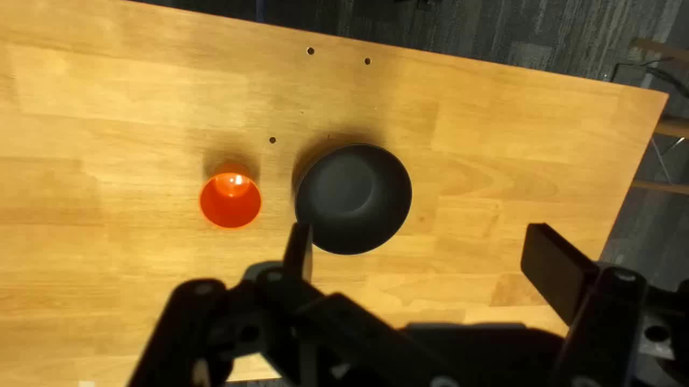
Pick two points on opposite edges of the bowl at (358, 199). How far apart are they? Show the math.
Physical span: about 16.6 cm
Edge pixels: (324, 155), (384, 242)
Span in the image = sqrt((384 - 324)^2 + (242 - 155)^2) = 106 px
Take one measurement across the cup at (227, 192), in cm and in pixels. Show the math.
Physical span: about 8.6 cm
Edge pixels: (206, 180), (259, 212)
Span in the image = sqrt((259 - 206)^2 + (212 - 180)^2) = 62 px
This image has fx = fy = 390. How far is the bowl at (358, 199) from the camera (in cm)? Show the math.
Distance = focal length * physical span / span in the image = 390 * 16.6 / 106 = 61.1 cm
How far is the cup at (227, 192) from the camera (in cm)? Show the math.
Distance = focal length * physical span / span in the image = 390 * 8.6 / 62 = 54.1 cm
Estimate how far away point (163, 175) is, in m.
0.545
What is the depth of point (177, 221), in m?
0.574
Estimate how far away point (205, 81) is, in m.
0.514
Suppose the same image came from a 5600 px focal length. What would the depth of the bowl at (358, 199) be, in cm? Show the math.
Distance = focal length * physical span / span in the image = 5600 * 16.6 / 106 = 877.0 cm
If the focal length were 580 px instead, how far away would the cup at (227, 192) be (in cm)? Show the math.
Distance = focal length * physical span / span in the image = 580 * 8.6 / 62 = 80.5 cm
